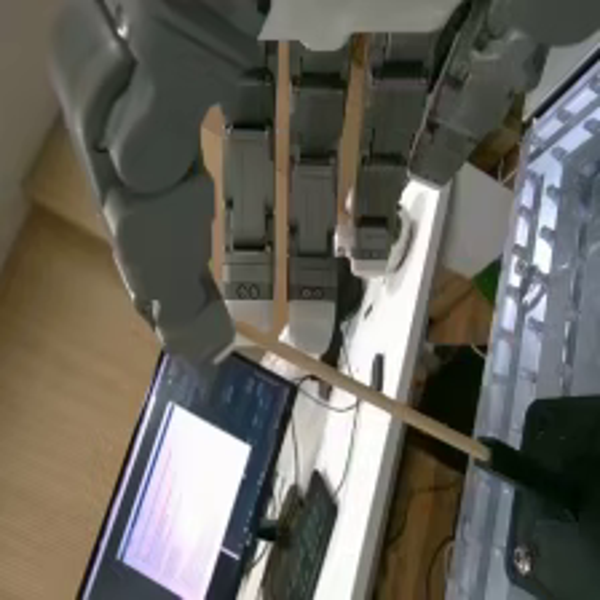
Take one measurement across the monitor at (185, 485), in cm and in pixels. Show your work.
Physical size ≈ 33.2 cm
Edges: (123, 464), (265, 513)
Size in pixels = √((265 − 123)² + (513 − 464)²) = 150 px
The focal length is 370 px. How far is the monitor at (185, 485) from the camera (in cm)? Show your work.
Depth = focal length × physical size ÷ size in pixels = 370 × 33.2 ÷ 150 = 81.9 cm
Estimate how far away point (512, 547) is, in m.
0.183
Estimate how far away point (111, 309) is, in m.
2.468
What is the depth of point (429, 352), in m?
1.039
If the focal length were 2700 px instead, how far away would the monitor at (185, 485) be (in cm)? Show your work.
Depth = focal length × physical size ÷ size in pixels = 2700 × 33.2 ÷ 150 = 597.6 cm
